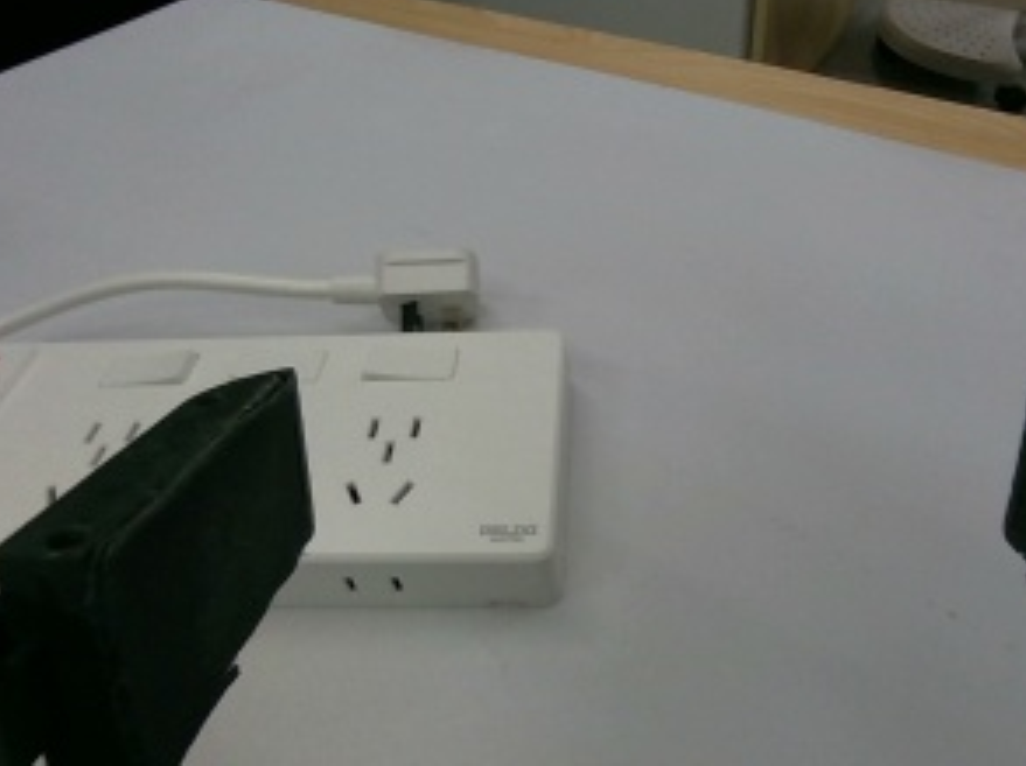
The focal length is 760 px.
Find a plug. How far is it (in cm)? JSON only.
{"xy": [425, 278], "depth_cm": 26.4}
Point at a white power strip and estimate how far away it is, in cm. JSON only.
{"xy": [432, 407], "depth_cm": 22.9}
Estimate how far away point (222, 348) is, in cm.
25.4
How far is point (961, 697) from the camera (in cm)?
18.2
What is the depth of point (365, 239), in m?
0.337
